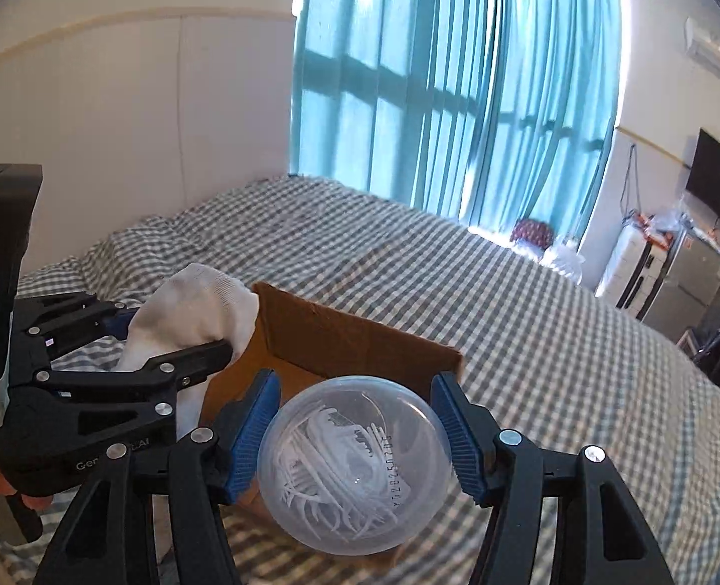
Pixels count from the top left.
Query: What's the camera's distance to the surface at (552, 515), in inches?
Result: Approximately 7.8 inches
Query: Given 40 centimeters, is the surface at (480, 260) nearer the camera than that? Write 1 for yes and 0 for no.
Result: 0
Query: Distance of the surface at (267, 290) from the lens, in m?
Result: Approximately 0.291 meters
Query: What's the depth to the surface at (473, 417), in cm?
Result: Approximately 8.5 centimeters
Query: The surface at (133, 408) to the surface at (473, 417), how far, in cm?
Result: Approximately 11.5 centimeters
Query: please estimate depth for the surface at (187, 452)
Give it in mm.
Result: Approximately 63 millimeters
